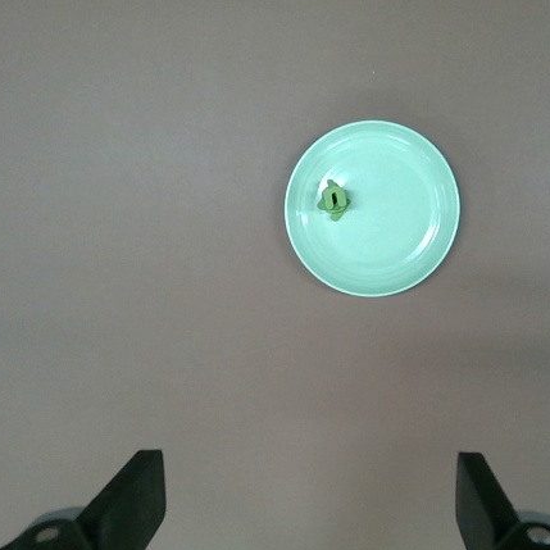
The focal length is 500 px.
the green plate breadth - 20.2 cm
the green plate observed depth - 58.4 cm
